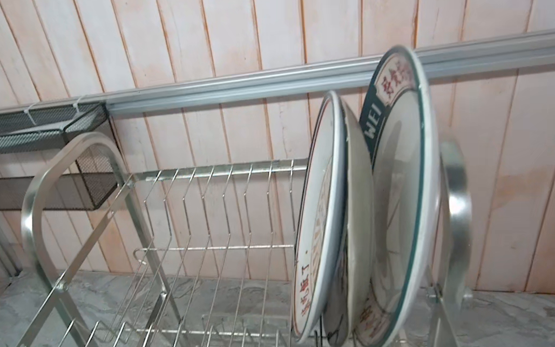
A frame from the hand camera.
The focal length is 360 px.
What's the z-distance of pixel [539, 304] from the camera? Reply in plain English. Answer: Seen from the camera, pixel [539, 304] lies at a depth of 64.1 cm.
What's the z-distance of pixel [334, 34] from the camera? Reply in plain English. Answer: Seen from the camera, pixel [334, 34] lies at a depth of 53.0 cm.
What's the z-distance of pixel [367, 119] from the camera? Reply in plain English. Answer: Seen from the camera, pixel [367, 119] lies at a depth of 34.9 cm.
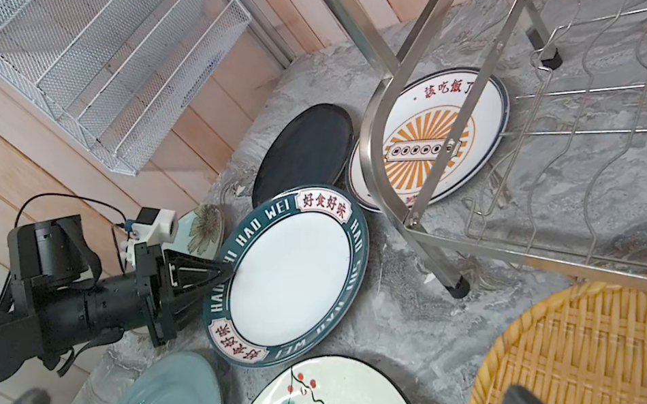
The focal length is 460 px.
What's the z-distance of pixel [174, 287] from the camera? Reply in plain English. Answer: Seen from the camera, pixel [174, 287] lies at a depth of 48.6 cm.
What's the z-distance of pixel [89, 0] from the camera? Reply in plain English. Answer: Seen from the camera, pixel [89, 0] lies at a depth of 62.7 cm.
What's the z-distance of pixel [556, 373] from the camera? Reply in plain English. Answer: Seen from the camera, pixel [556, 373] lies at a depth of 28.9 cm.
